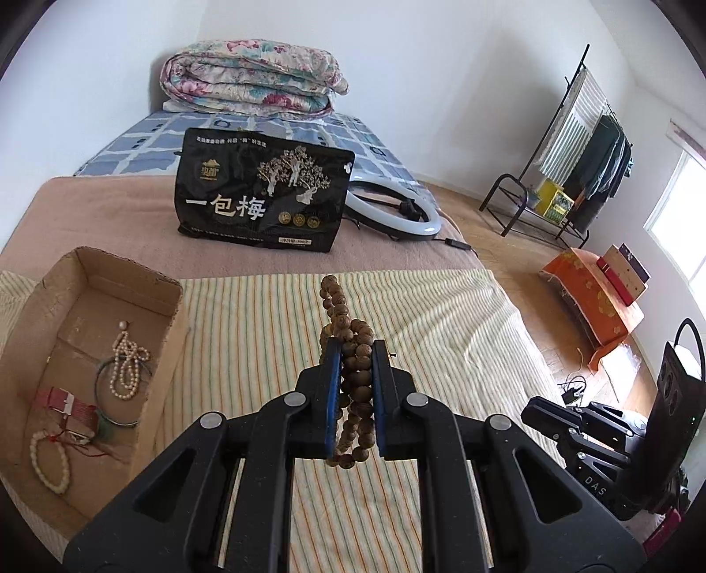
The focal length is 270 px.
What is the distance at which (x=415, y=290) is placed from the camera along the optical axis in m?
0.40

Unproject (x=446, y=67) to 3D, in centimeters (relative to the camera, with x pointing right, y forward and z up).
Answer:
(57.0, 122.6, 129.7)

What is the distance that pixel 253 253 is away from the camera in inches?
13.95

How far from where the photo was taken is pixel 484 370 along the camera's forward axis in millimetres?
337

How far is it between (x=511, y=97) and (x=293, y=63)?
1.61 m

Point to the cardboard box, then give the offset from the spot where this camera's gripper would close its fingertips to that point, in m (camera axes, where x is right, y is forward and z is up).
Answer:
(133, 273), offset (-0.216, 0.071, 0.039)

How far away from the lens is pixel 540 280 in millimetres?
1442

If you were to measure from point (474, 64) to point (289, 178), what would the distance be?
174.7 cm

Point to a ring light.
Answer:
(393,212)

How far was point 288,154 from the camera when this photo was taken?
0.31m

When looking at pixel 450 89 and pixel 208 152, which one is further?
pixel 450 89

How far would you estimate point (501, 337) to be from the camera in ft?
1.30

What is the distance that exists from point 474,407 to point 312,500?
0.726ft

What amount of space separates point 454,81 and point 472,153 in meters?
0.59

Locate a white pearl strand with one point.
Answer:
(126, 366)

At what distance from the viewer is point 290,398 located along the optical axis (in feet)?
0.24

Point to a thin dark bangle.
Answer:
(116, 392)

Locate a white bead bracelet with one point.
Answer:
(49, 463)

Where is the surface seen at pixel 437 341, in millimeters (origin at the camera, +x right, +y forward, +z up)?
(112, 349, -85)

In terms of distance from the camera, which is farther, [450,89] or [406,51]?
[450,89]

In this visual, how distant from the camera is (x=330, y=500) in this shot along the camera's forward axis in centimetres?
17.4

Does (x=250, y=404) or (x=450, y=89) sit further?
(x=450, y=89)

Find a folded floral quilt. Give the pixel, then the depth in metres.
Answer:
(252, 79), 0.761 metres
